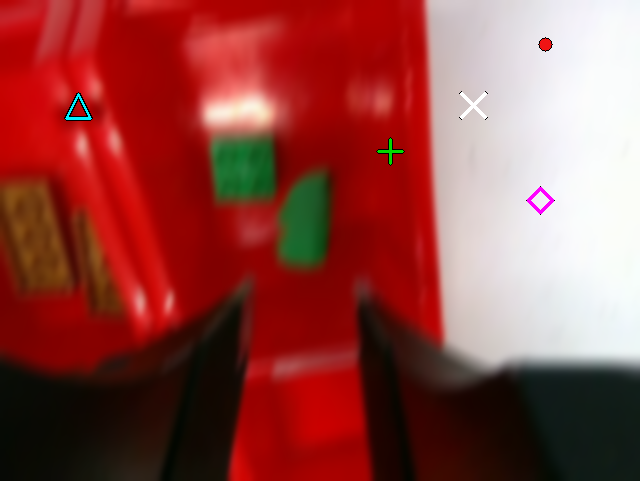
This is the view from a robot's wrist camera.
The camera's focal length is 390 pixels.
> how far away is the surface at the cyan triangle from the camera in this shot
Around 13.3 centimeters
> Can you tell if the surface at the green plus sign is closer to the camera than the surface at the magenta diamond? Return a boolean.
True
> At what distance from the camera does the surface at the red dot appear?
Around 21.0 centimeters
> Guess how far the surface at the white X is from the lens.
Around 22.0 centimeters
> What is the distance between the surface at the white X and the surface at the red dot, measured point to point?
Around 4.8 centimeters
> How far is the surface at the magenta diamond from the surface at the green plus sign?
Around 12.9 centimeters
